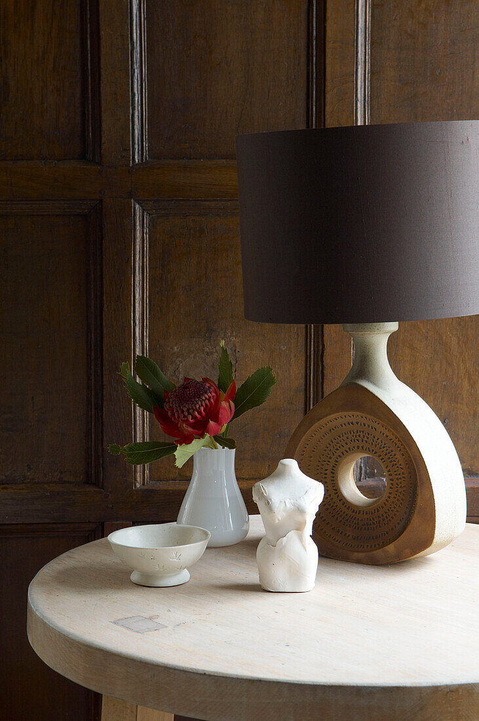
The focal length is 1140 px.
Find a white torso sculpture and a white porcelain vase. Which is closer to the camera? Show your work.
White torso sculpture: pixel (287, 528), depth ~ 149.6 cm
White porcelain vase: pixel (215, 498), depth ~ 166.1 cm
Comparison: 149.6 < 166.1
Closer: white torso sculpture
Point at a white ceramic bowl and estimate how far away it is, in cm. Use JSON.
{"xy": [160, 552], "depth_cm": 146.7}
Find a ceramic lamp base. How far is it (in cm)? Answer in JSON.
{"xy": [398, 453], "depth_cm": 157.9}
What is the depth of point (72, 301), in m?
1.99
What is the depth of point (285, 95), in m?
1.96
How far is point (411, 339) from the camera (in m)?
2.00
